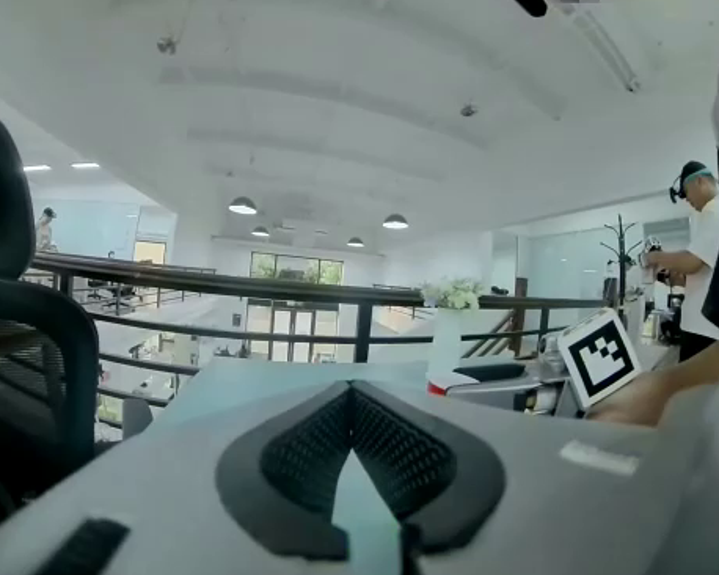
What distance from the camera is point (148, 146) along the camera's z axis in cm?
293.6

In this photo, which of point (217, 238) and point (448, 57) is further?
point (217, 238)

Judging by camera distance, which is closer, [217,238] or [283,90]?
[283,90]

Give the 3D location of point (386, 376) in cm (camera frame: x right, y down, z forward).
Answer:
(9.1, 29.2, 76.1)

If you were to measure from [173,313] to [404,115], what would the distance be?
18.748 ft

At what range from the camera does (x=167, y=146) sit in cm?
329.6

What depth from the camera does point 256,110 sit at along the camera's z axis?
298.3cm

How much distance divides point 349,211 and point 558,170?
5095 millimetres

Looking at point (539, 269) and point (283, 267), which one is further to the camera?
point (283, 267)

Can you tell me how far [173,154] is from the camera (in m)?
3.55

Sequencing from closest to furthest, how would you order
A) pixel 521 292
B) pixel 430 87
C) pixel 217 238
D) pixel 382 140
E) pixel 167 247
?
pixel 430 87 → pixel 521 292 → pixel 382 140 → pixel 167 247 → pixel 217 238

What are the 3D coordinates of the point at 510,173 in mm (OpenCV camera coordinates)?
(2569, -1857, 3353)

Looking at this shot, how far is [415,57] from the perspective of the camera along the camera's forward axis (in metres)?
1.99

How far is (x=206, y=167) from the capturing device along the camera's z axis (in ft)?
14.59

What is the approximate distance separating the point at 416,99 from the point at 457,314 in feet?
11.28

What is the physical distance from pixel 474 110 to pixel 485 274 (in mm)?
2993

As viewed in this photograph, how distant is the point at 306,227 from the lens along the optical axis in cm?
654.0

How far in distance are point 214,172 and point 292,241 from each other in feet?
9.43

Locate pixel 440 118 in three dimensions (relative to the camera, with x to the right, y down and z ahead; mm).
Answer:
(1289, -2587, 3066)

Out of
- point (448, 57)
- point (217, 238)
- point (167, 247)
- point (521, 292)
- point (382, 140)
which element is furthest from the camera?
point (217, 238)

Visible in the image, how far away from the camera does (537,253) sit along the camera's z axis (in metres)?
4.49

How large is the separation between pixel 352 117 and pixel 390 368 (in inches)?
149.20

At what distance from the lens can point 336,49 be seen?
1951mm
